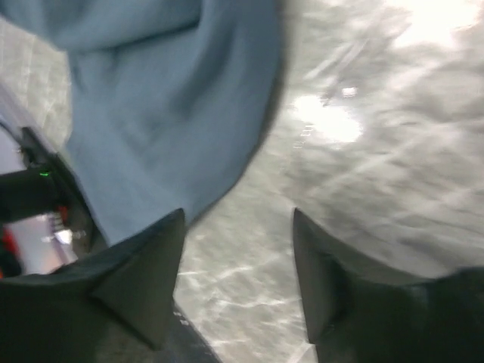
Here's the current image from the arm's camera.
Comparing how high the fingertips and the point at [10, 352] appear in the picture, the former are higher.
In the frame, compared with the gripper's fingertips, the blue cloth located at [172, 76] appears higher.
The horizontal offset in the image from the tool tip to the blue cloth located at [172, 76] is 48 millimetres to the left.
